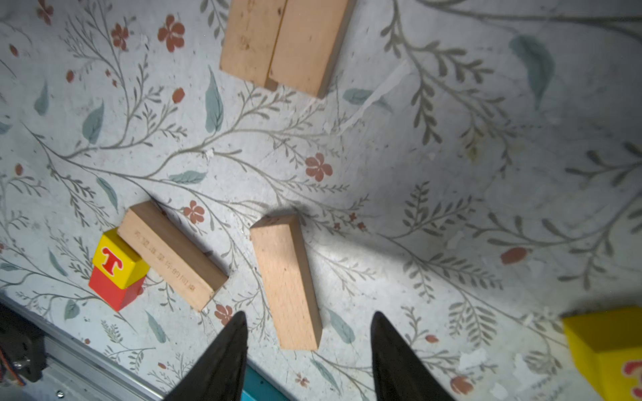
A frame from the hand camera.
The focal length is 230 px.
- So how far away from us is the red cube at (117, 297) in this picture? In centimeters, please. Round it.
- Its depth is about 17 centimeters.
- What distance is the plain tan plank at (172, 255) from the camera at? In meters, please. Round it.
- It's 0.14 meters away.
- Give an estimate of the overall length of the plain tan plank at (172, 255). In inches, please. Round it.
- 3 inches, roughly.
